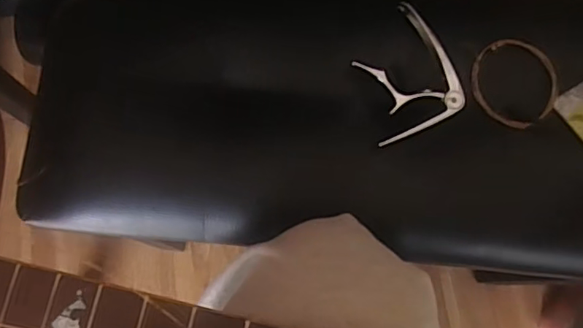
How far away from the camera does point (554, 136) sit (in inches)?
15.52

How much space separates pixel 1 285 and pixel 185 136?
0.16 metres

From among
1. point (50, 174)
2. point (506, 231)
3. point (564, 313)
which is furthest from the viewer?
point (564, 313)

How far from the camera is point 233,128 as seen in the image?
392 millimetres

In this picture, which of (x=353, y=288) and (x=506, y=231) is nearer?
(x=353, y=288)

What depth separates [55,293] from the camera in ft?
0.87

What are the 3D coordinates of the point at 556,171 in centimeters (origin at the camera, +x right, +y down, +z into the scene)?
(18.9, 0.5, 39.7)

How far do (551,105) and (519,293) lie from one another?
21.37 inches

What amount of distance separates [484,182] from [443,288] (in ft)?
1.59

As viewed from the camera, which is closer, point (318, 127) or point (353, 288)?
point (353, 288)

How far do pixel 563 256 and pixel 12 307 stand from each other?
362 millimetres

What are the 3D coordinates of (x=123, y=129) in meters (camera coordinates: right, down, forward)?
(-0.117, -0.024, 0.373)

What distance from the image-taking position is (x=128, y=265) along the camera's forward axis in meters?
0.86

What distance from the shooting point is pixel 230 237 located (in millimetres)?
391

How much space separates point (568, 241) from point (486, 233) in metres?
0.06

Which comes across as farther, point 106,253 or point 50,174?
point 106,253

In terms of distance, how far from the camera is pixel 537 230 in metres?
0.40

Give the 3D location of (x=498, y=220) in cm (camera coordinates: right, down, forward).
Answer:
(15.4, 4.2, 41.0)

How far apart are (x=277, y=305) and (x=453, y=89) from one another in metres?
0.20

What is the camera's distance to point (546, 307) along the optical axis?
85.5 cm

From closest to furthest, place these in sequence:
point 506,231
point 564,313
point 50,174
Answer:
point 50,174, point 506,231, point 564,313

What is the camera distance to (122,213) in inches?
14.85

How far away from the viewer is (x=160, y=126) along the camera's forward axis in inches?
14.90
